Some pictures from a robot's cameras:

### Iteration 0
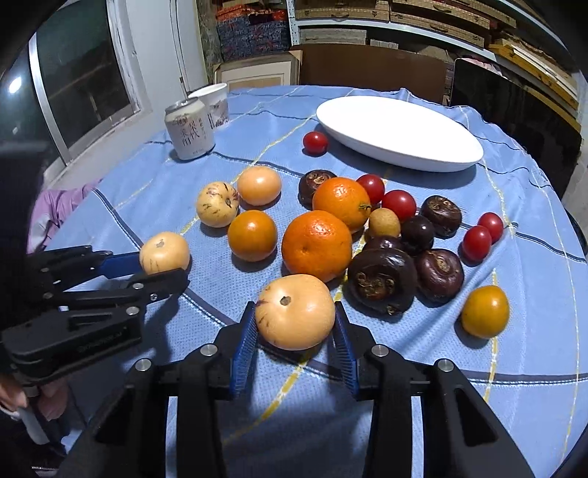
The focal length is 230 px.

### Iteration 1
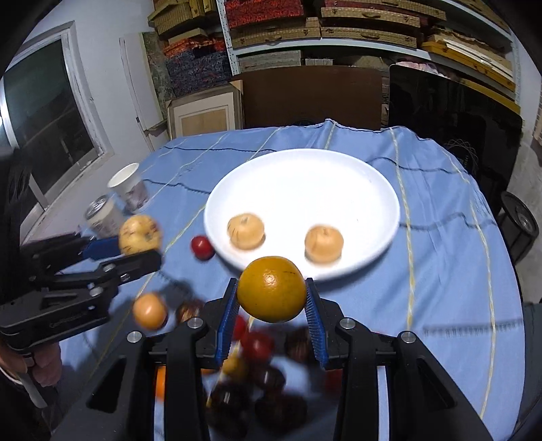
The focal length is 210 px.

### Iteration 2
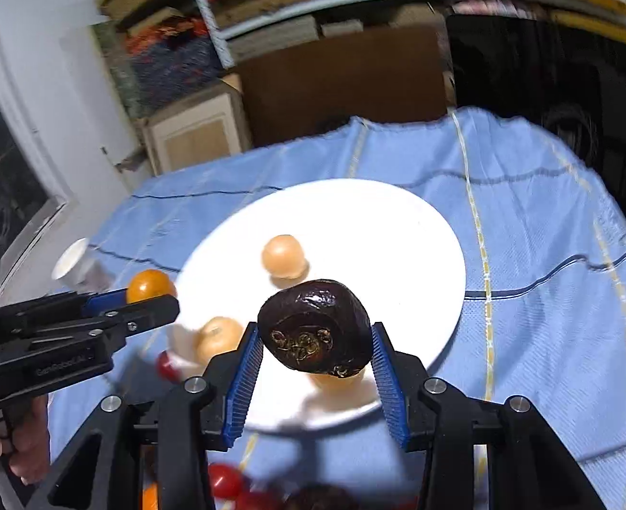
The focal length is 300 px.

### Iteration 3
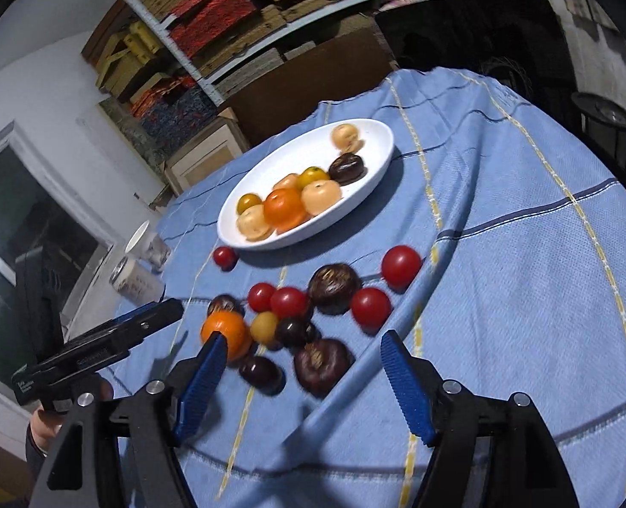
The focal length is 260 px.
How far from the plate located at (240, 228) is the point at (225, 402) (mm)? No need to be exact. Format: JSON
{"estimate_mm": 192}
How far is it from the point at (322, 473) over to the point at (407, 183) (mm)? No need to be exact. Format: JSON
{"estimate_mm": 269}
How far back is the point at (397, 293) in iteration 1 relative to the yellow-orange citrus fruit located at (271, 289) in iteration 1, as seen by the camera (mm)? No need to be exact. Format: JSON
{"estimate_mm": 81}
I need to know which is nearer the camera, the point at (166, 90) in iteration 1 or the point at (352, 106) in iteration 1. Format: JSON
{"estimate": "point at (352, 106) in iteration 1"}
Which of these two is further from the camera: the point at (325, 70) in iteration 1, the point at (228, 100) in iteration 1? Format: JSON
{"estimate": "point at (228, 100) in iteration 1"}
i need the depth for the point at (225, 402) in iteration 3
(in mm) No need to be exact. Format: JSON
{"estimate_mm": 195}
